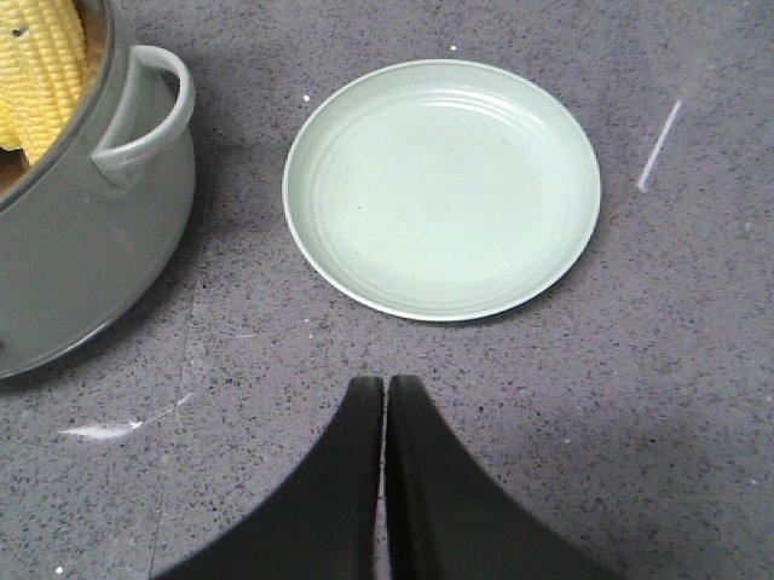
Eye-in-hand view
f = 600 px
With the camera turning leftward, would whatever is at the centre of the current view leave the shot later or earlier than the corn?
Earlier.
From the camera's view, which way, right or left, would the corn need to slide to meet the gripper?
Right.
